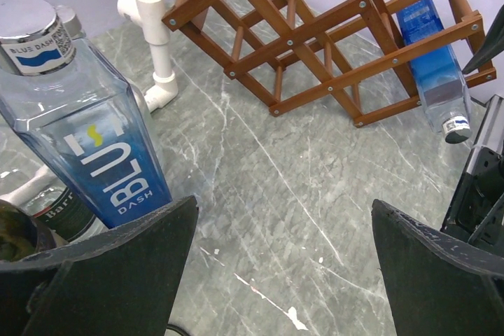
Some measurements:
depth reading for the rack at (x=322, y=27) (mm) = 388
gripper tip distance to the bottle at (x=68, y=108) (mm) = 127
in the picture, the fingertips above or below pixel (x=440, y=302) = above
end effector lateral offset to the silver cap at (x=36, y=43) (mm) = left 116
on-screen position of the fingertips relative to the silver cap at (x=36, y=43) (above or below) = below
